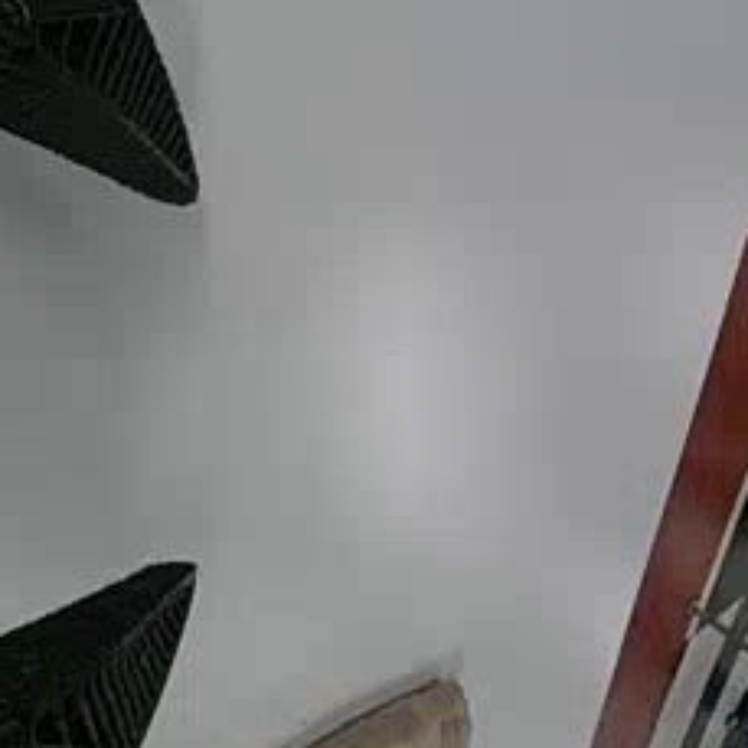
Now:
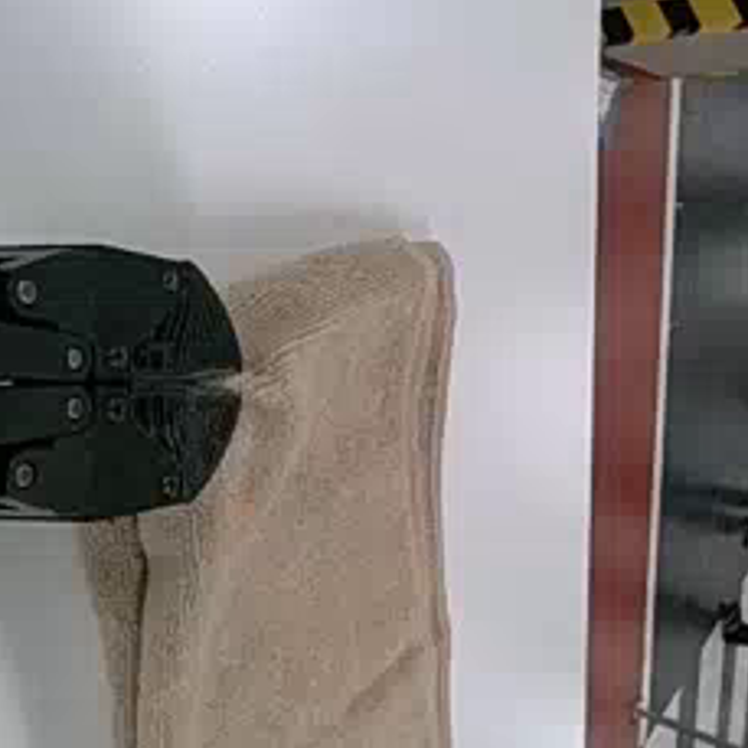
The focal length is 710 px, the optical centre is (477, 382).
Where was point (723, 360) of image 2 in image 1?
out of view
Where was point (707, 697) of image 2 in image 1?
out of view
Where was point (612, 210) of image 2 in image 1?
out of view
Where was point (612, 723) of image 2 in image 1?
[662, 612]
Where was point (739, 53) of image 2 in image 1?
out of view
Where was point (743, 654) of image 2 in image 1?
out of view
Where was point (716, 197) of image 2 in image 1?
out of view
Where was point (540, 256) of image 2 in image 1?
[680, 236]
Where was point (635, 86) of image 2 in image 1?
out of view
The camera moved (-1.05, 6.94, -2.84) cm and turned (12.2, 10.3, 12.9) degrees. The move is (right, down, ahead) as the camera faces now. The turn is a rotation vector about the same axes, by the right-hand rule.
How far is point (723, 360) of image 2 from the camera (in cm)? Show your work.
In image 1: out of view, so can't triangulate
Depth by eye ~ 402.3 cm
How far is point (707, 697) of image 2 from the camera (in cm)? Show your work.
In image 1: out of view, so can't triangulate
Depth by eye ~ 466.0 cm
